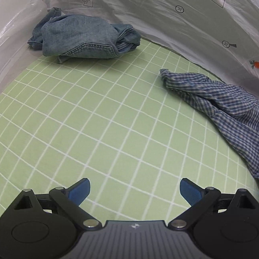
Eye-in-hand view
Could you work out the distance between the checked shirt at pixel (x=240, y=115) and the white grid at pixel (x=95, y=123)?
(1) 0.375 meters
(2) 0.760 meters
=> (1) 0.375 meters
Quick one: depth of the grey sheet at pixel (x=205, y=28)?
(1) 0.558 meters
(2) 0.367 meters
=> (2) 0.367 meters
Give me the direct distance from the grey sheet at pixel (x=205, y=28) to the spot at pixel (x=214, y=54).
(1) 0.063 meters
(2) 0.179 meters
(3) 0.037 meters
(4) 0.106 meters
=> (4) 0.106 meters
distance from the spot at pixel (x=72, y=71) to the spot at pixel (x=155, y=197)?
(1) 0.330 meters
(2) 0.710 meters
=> (1) 0.330 meters
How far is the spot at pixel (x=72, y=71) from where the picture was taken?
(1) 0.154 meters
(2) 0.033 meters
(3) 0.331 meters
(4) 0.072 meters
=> (3) 0.331 meters
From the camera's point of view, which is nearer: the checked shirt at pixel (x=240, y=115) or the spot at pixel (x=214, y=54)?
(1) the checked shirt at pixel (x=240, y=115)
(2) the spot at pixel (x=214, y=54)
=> (1) the checked shirt at pixel (x=240, y=115)
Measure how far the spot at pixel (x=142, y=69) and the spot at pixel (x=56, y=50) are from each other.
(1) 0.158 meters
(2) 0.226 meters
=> (2) 0.226 meters
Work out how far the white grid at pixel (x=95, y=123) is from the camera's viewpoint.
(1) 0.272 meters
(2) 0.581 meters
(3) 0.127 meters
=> (1) 0.272 meters
